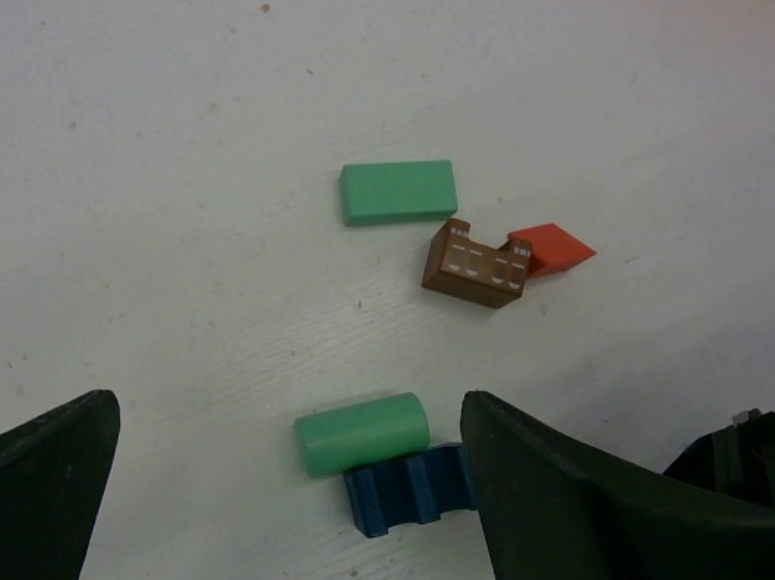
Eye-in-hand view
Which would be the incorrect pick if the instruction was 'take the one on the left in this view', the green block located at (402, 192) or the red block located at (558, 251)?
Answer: the red block
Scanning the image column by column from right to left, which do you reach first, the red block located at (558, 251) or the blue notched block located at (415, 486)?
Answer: the red block
